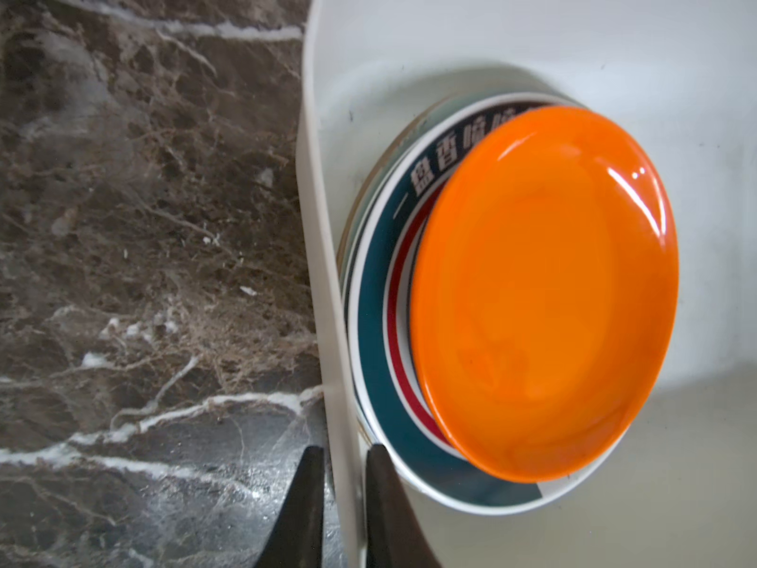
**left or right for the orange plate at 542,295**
right

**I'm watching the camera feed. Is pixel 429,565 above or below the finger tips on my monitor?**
Below.

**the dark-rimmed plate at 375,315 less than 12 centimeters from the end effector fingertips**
Yes.

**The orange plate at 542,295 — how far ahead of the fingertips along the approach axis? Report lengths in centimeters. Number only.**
6.9

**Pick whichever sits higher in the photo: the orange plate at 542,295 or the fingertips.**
The orange plate at 542,295.

